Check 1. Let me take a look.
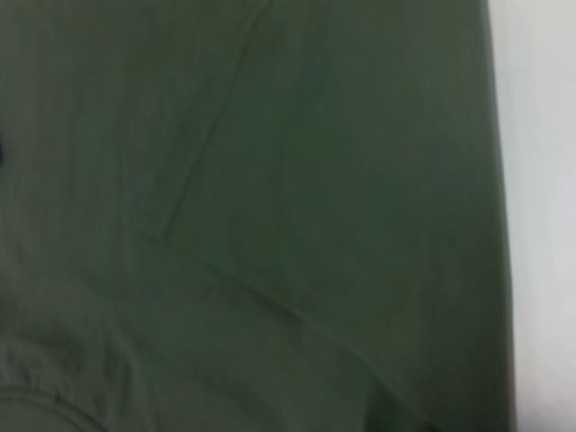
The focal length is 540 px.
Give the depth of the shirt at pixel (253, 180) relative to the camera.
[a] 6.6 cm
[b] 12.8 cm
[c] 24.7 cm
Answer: c
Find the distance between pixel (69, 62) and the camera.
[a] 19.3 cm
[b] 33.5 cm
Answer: b
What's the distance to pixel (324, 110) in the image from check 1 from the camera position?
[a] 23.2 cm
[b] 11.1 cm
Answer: a
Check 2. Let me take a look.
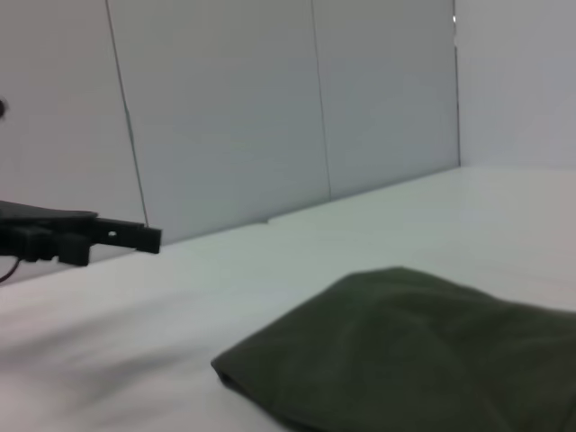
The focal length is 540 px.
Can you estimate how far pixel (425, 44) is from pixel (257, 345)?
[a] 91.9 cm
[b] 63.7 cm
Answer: a
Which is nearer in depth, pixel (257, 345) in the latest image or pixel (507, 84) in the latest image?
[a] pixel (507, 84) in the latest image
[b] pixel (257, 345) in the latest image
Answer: b
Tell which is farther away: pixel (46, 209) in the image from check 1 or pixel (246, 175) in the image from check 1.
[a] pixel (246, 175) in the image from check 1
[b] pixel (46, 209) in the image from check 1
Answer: b
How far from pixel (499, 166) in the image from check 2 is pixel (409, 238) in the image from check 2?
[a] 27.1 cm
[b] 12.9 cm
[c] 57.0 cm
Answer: c
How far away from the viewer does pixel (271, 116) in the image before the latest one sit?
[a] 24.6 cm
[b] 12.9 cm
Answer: a
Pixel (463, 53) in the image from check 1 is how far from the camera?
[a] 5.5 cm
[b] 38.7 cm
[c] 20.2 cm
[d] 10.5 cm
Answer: c
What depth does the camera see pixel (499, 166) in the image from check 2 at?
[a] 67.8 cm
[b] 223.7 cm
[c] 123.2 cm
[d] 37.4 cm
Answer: c
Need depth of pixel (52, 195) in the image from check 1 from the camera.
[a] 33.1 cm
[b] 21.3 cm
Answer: a
